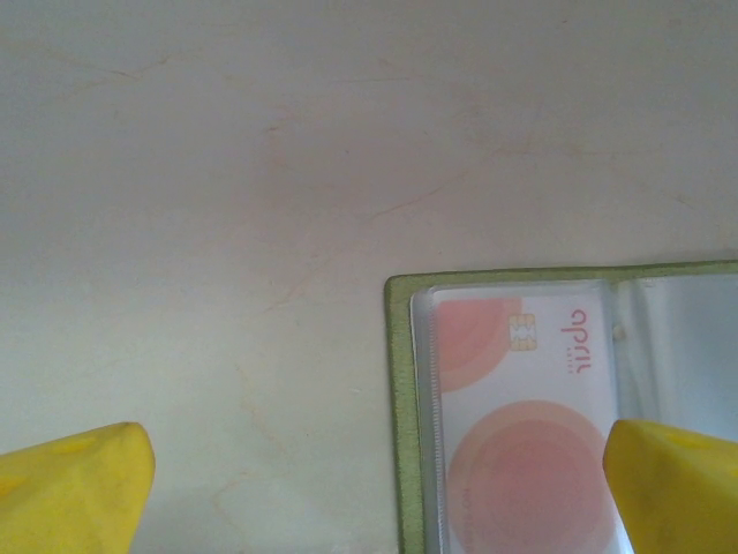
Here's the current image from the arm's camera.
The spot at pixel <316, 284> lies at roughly 15 cm from the camera.
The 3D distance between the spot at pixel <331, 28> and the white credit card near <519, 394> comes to 14 cm.
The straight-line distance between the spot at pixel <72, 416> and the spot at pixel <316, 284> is 8 cm.
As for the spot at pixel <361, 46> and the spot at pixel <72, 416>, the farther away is the spot at pixel <361, 46>.
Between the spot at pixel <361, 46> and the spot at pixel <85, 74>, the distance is 9 cm.
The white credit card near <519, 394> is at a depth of 14 cm.
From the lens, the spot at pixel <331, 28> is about 16 cm away.
